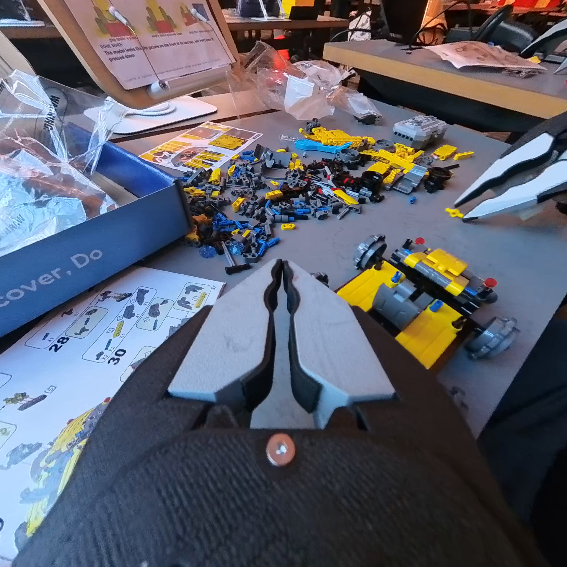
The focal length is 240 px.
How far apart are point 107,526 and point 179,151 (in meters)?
0.459

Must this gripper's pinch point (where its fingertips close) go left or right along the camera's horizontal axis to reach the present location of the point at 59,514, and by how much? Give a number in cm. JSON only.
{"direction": "left", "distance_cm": 4.2}

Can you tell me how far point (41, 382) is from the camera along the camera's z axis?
154mm

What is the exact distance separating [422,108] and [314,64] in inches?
11.63

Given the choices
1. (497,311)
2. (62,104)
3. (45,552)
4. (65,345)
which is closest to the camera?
(45,552)

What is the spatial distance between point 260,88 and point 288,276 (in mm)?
486

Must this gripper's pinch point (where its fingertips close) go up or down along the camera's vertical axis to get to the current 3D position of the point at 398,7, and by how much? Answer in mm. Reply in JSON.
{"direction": "up", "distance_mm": 794}

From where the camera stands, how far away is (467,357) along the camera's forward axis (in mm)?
188

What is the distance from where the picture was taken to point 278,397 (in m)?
0.163

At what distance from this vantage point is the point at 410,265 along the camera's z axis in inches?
6.78

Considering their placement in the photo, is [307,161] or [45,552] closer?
[45,552]

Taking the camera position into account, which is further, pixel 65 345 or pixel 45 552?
pixel 65 345

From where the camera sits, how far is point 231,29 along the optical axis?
1.362 metres

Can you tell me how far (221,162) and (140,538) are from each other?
41.5cm

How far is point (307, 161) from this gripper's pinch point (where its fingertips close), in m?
0.306

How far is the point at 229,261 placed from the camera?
23.6 cm

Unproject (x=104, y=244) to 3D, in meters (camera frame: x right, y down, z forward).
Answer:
(-0.145, -0.032, 0.192)

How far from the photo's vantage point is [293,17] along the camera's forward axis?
1554 mm

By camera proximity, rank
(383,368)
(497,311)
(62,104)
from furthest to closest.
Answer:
(62,104)
(497,311)
(383,368)

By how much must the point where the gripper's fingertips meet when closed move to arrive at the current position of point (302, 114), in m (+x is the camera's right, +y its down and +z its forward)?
(0.038, -0.329, 0.332)

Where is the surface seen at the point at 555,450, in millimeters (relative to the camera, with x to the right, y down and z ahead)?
(257, 158, 226)

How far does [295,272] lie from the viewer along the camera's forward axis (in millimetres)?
117

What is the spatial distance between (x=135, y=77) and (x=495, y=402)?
549mm

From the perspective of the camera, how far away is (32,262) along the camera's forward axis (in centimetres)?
16.1

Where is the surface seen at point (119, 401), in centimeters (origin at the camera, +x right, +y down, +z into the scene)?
(-4.3, 3.1, 6.2)

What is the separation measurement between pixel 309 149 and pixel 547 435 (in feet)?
1.566

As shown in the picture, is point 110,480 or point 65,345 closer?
point 110,480
